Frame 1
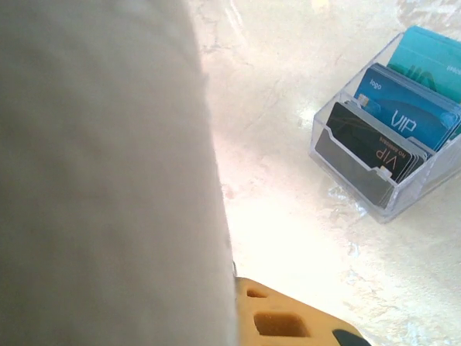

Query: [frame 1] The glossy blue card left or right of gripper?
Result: right
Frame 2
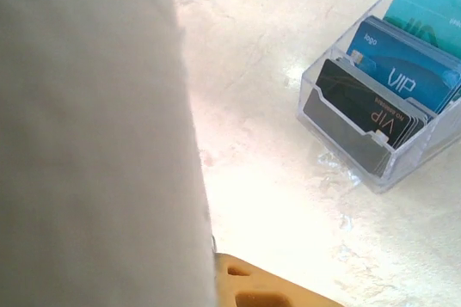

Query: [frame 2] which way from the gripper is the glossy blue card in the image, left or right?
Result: right
